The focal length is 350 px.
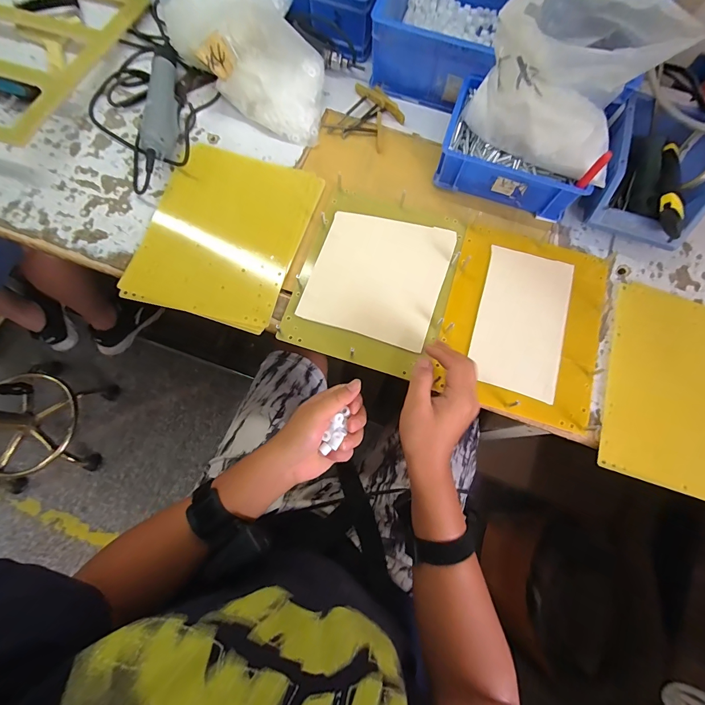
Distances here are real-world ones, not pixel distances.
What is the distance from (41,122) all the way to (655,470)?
3.023ft

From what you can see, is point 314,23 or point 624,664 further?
point 624,664

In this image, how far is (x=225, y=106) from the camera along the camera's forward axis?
0.53 metres

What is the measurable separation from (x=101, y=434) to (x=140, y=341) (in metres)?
0.33

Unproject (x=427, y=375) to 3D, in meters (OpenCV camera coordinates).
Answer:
(0.076, 0.023, 0.352)

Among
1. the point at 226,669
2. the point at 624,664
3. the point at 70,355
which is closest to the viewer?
the point at 226,669

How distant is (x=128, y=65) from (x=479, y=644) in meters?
0.89

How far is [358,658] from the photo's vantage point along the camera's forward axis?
264 mm

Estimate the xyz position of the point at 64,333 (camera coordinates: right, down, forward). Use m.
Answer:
(-0.893, -0.057, 1.088)

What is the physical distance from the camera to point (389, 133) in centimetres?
52.6

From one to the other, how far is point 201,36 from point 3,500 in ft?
4.35

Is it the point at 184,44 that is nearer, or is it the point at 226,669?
the point at 226,669

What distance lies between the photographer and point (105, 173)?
498mm

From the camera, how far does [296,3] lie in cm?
51.0

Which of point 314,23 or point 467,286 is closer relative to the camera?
point 467,286

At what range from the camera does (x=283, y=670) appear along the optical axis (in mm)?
259

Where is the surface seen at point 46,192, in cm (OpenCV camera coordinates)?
(-42.5, -22.2, 48.8)

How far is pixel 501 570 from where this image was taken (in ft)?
3.04

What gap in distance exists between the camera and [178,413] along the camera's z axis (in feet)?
3.79

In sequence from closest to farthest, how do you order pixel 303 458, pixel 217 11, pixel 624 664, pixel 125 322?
pixel 303 458 < pixel 217 11 < pixel 624 664 < pixel 125 322

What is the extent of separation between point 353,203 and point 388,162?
93 millimetres

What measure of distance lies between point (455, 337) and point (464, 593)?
0.900 feet

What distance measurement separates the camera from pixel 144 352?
1.17 metres
